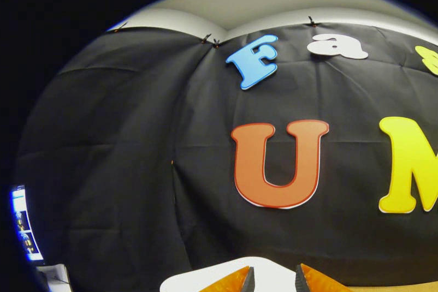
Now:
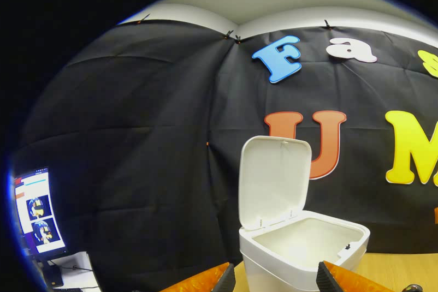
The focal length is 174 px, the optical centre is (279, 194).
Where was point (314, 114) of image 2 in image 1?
[289, 125]
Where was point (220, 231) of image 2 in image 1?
[188, 258]
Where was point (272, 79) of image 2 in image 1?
[244, 85]
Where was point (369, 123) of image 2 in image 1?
[358, 135]
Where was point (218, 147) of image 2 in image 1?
[182, 166]
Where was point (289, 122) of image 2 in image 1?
[258, 136]
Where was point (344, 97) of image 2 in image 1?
[327, 102]
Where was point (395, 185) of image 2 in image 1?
[390, 216]
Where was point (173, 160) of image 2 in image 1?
[135, 180]
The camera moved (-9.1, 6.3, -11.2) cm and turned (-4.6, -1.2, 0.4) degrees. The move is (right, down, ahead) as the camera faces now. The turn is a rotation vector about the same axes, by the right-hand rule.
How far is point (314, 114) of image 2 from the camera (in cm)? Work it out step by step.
Match in image 1: (289, 125)
Lens distortion: too large to triangulate
Depth by eye ≈ 56.3 cm
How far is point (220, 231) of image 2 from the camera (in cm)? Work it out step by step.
Match in image 1: (188, 258)
Lens distortion: too large to triangulate
Depth by eye ≈ 78.3 cm
